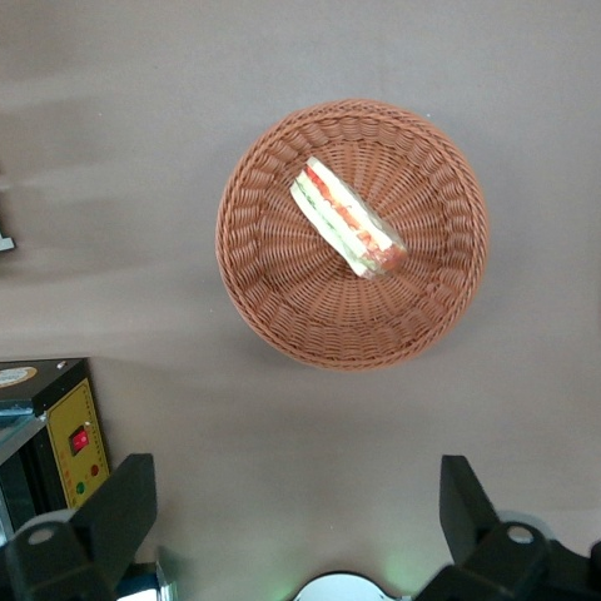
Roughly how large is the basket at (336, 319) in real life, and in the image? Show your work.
Actual span ≈ 29.0 cm
Edges: (217, 234), (487, 234)
Span in pixels = 487 - 217 = 270 px
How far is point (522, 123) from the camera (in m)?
0.539
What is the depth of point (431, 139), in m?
0.488
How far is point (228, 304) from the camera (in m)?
0.604
